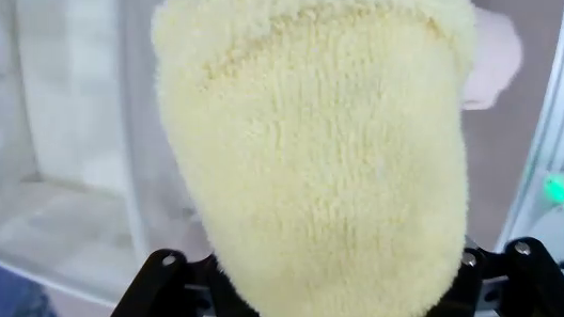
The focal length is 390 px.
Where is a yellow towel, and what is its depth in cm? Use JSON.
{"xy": [316, 140], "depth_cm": 7.1}
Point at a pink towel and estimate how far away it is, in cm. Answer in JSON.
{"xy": [495, 60], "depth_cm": 24.7}
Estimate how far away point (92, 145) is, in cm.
32.3
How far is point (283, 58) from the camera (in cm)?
6.8
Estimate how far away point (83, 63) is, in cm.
29.8
